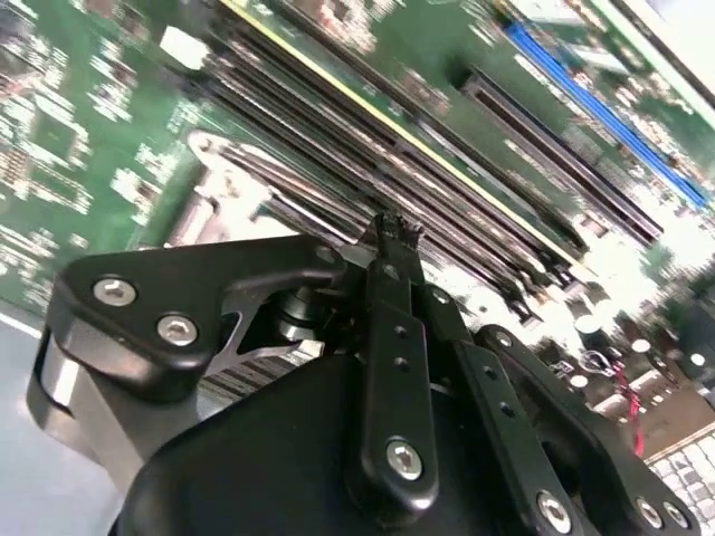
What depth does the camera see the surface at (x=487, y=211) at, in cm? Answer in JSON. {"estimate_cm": 15.9}
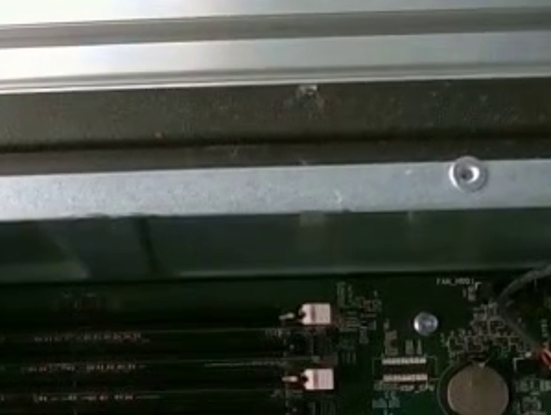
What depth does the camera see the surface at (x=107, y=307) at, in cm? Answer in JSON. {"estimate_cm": 24.3}
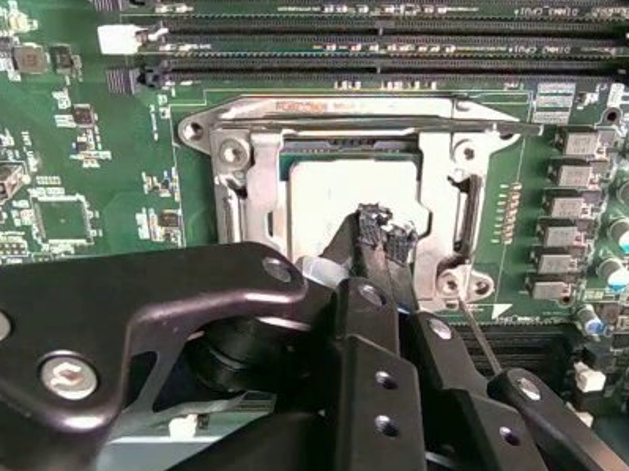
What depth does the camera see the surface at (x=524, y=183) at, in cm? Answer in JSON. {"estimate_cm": 19.9}
